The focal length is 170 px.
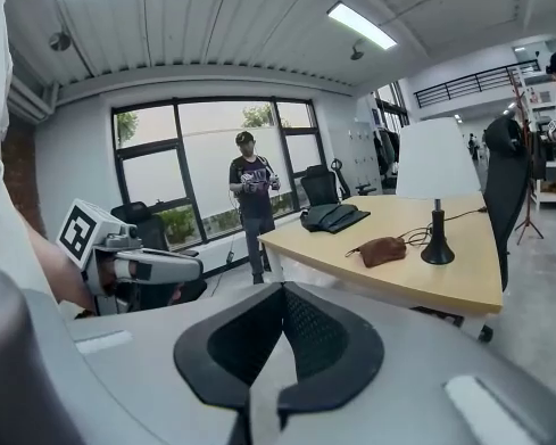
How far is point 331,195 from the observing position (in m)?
2.344

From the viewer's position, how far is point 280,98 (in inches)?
107.22

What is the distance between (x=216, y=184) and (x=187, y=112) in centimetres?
120.9

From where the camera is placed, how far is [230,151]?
8.130 feet

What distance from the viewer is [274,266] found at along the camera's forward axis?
39.42 inches

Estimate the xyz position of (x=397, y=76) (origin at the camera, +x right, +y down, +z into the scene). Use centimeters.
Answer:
(241.0, -283.1, 225.4)

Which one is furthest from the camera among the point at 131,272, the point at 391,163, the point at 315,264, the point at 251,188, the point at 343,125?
the point at 391,163

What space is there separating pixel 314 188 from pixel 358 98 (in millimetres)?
2913

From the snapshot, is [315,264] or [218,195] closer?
[315,264]

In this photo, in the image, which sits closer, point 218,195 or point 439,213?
point 439,213

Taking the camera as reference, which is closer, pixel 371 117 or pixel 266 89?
pixel 266 89

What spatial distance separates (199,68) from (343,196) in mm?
2738

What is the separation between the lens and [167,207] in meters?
2.174

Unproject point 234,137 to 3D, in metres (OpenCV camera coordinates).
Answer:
(-0.699, -1.341, 2.480)

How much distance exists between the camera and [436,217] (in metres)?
0.363

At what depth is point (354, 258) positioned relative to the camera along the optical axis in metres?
0.535

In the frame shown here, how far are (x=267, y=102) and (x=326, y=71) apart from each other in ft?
4.292

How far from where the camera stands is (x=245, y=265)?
248.0 centimetres

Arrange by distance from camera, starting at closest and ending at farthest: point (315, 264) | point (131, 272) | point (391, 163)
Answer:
point (131, 272) < point (315, 264) < point (391, 163)

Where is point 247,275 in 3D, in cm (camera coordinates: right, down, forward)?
(-39.2, 68.9, 218.3)

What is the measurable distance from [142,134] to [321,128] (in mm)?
3115

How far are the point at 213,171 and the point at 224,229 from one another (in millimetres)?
893

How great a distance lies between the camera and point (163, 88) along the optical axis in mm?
1623
